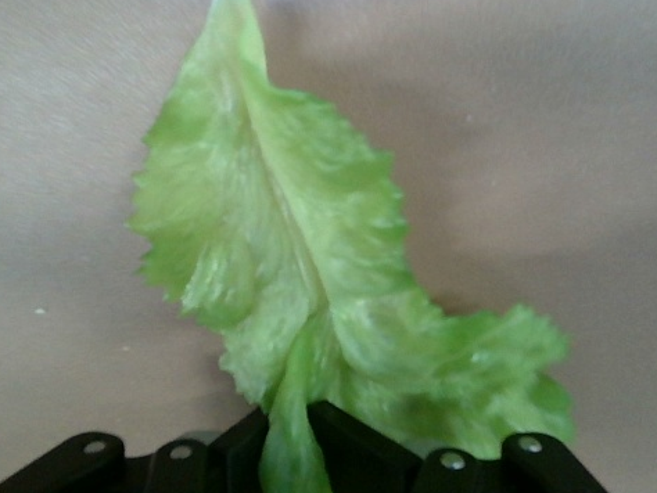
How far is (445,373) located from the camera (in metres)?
0.138

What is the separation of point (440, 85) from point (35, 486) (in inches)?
4.69

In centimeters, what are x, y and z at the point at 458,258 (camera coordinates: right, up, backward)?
(3.5, -0.3, -14.6)

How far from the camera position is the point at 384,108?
0.444 feet

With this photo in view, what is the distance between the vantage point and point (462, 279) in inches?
5.82

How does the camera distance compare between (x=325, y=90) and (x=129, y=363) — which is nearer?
(x=325, y=90)

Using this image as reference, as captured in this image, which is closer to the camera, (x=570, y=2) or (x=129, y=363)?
(x=570, y=2)

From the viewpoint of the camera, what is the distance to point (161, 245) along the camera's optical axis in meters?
0.136

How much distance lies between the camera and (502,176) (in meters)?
0.139

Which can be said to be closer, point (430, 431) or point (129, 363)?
point (430, 431)

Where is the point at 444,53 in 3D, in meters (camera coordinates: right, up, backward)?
(0.029, 0.048, -0.130)

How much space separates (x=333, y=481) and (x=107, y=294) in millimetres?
86

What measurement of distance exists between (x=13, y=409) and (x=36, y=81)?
101 millimetres

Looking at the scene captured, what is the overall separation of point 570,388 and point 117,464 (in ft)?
0.398

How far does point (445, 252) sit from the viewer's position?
14.6 cm

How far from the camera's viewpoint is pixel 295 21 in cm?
13.0

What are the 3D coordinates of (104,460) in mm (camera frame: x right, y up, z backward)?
(-41, -40, -102)

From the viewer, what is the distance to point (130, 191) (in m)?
0.146

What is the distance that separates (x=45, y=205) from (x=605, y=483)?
0.603 ft

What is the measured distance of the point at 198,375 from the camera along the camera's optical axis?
162 millimetres
